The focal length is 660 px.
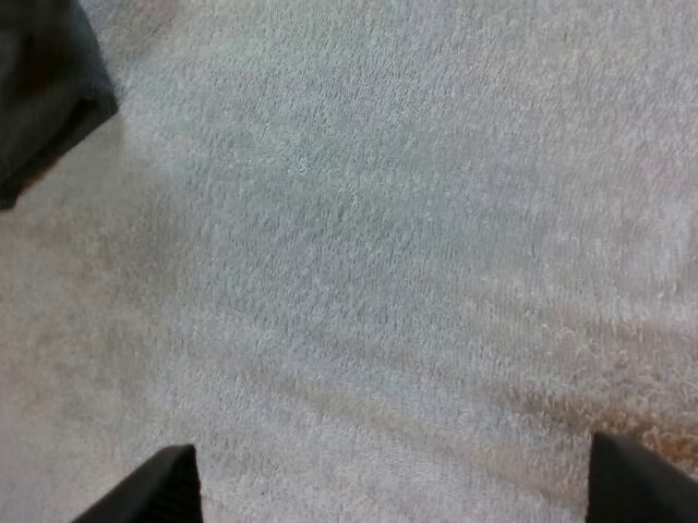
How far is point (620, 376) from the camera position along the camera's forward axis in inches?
11.17

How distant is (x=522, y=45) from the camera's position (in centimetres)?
33.1

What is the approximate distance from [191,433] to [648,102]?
29.3cm

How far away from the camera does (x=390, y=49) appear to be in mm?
367

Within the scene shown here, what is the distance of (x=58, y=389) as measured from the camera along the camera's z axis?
0.433 m

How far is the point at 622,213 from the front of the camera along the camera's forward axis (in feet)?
0.967

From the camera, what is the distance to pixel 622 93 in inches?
11.98

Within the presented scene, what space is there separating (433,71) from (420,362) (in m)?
0.153

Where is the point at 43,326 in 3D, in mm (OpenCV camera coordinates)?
(-211, 37, 450)

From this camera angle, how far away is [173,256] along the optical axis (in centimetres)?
41.2

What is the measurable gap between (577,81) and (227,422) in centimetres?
25.5

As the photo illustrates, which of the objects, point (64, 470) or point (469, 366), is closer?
point (469, 366)

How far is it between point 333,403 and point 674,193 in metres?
0.189

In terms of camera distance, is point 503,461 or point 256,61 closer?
point 503,461

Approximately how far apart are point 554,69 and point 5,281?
1.278 ft

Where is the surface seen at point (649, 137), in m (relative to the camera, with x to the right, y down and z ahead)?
(0.129, -0.059, 0.295)

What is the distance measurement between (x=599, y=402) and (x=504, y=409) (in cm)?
4.1

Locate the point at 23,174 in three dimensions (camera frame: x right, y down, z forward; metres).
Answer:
(-0.231, -0.067, 0.464)

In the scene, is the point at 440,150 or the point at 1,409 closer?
the point at 440,150

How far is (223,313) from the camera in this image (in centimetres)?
38.8

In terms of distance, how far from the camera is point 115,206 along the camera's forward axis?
44.3cm
